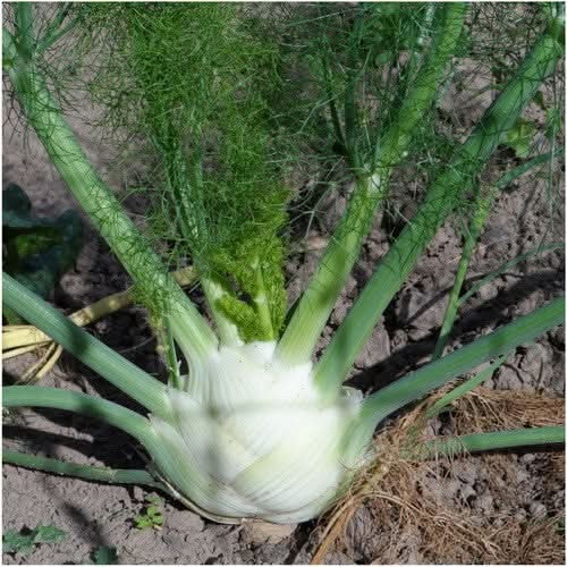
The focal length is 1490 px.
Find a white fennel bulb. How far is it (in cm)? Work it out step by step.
Pixel: (255, 438)
Opposite edges: (151, 420), (355, 463)
Size in the image = √((355 - 151)² + (463 - 420)²) = 208 px
True size ≈ 9.5 cm
Depth = focal length · true size / size in the image = 1490 · 9.5 / 208 = 68.1 cm
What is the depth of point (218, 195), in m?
0.666
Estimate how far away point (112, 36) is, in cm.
66.8
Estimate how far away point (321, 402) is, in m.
0.682
